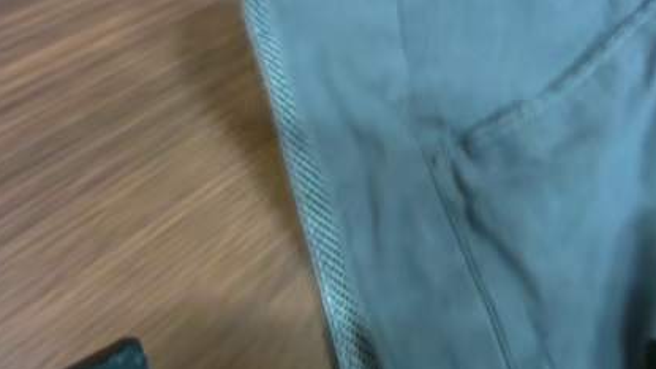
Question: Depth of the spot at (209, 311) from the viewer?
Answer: Around 135 mm

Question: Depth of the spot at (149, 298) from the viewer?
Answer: Around 133 mm

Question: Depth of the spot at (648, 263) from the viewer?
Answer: Around 161 mm

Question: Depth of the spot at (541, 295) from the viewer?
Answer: Around 150 mm

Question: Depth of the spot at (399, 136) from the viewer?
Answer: Around 155 mm

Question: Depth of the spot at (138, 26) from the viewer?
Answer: Around 157 mm

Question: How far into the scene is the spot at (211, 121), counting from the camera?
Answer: Around 153 mm

